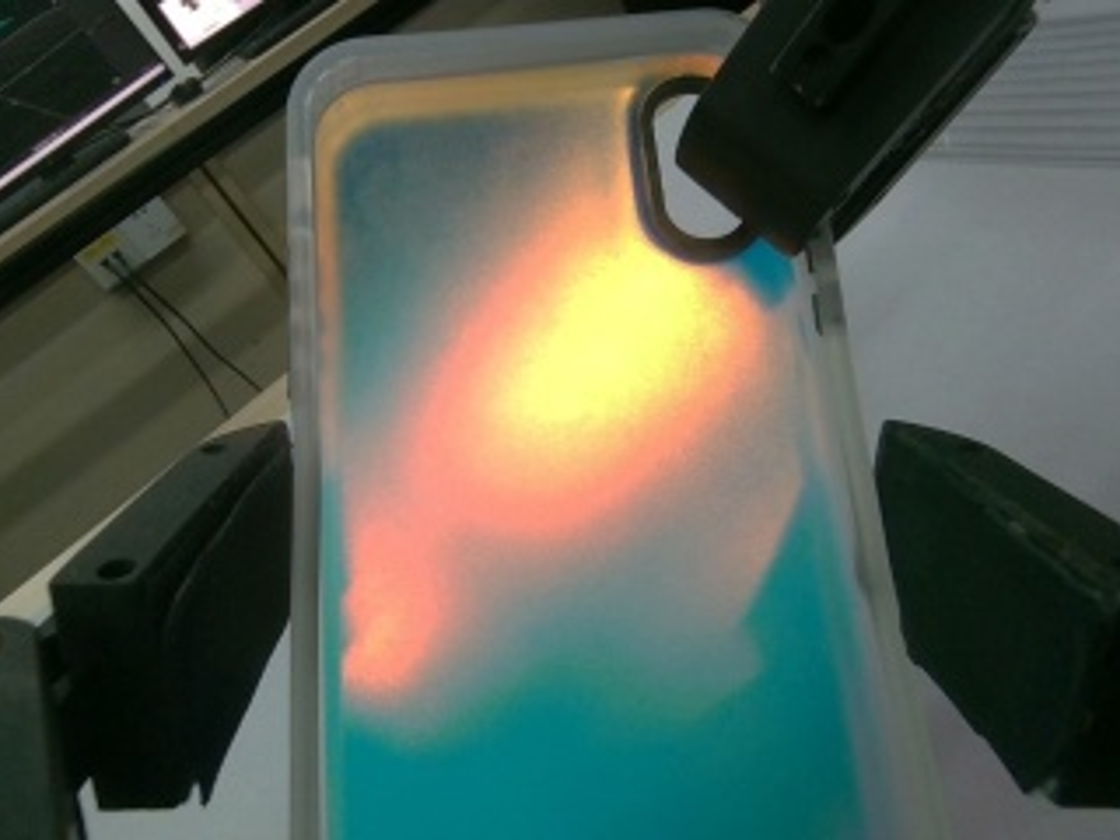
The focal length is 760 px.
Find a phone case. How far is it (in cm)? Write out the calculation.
Location: (589, 474)
Opposite edges: (292, 425), (859, 425)
Size in the image = 859 − 292 = 567 px
True size ≈ 6.9 cm
Distance from the camera = focal length × true size / size in the image = 760 × 6.9 / 567 = 9.2 cm
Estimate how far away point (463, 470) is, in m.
0.093
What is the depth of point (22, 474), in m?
1.273
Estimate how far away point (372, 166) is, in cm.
9.7
